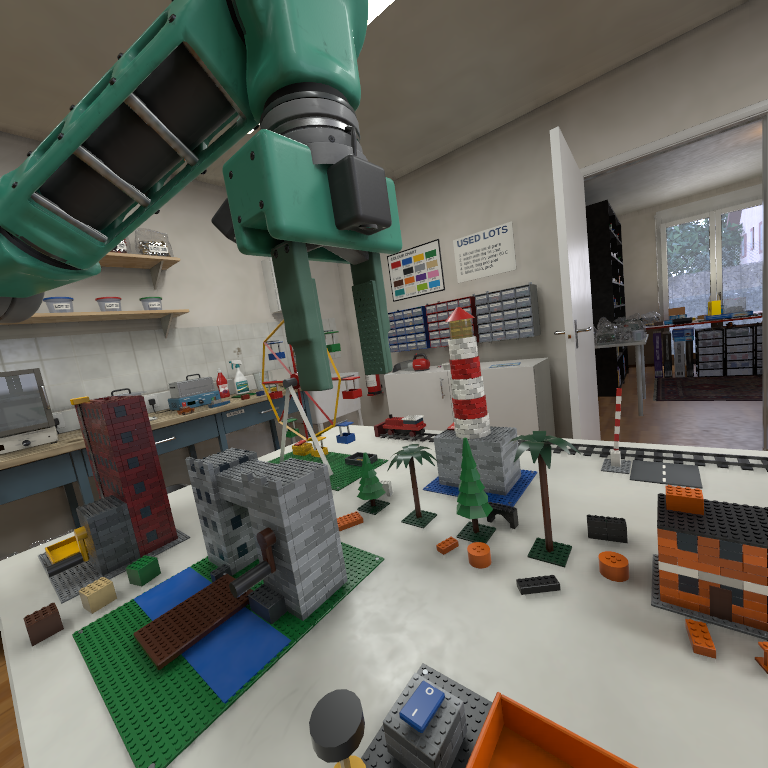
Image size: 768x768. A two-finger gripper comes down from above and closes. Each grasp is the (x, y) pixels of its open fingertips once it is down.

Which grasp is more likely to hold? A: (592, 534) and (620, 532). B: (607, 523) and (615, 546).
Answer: B

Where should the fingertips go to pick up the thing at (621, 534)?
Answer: [[578, 530], [637, 537]]

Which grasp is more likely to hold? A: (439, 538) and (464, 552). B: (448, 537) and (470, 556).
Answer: A

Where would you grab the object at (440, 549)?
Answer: [[429, 558], [464, 537]]

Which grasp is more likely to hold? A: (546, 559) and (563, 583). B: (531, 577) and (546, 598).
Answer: B

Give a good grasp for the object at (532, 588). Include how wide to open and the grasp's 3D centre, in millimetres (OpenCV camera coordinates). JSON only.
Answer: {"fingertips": [[532, 574], [545, 601]], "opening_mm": 47, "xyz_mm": [191, 251, 426]}

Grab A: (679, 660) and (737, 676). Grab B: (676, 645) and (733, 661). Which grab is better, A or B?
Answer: B

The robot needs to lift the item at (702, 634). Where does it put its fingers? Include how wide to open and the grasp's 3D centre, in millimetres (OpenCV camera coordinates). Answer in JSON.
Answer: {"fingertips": [[670, 635], [733, 653]], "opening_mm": 45, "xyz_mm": [301, 247, 328]}

